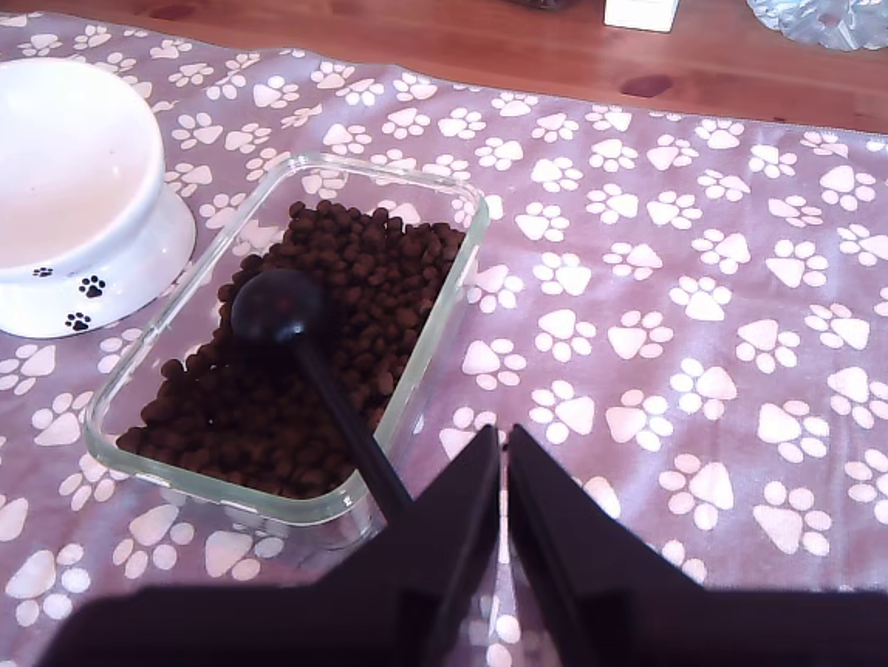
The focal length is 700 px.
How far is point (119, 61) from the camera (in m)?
0.546
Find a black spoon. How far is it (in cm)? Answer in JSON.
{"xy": [283, 310], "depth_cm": 30.4}
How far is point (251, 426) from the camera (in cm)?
29.3
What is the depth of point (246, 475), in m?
0.271
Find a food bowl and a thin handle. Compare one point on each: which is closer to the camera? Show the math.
Food bowl: at (90, 234), depth ≈ 34.3 cm
Thin handle: at (385, 488), depth ≈ 24.0 cm
Compare the depths: 24.0 < 34.3
Closer: thin handle
